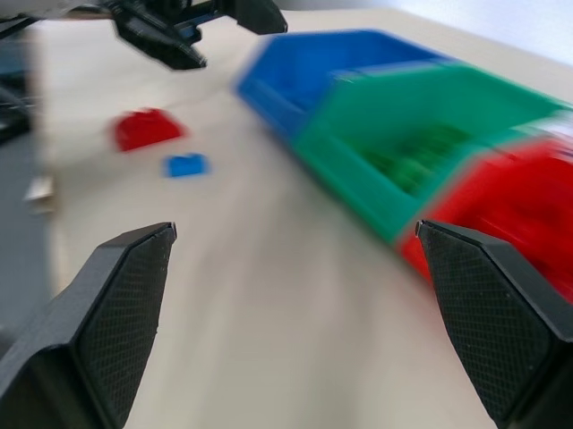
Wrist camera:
What's the range from the camera to pixel (561, 343) in inches? Reply in plain English.
2.2 inches, roughly.
How much is the distance from pixel (431, 204) to pixel (532, 130) in inches? Reply in plain English.
They're about 3.6 inches apart.
What is the Euclidean distance between pixel (200, 189) and pixel (142, 164) in inches? Reply in plain English.
Around 2.6 inches.
Give me the depth of pixel (431, 204). Measure in inches. Reply in plain English.
Close to 8.0 inches.
Measure the straight-line distance from pixel (179, 158) to pixel (561, 343). Measure in inches. Reply in plain English.
11.0 inches
Along the viewing direction, how far away is pixel (179, 158) in inches? Reply in plain English.
It's roughly 11.5 inches from the lens.
Which is farther out, pixel (532, 130) or pixel (142, 164)? Reply in plain English.
My answer is pixel (142, 164).
What's the camera's distance to pixel (200, 189) in inches? Reply in plain English.
11.3 inches.
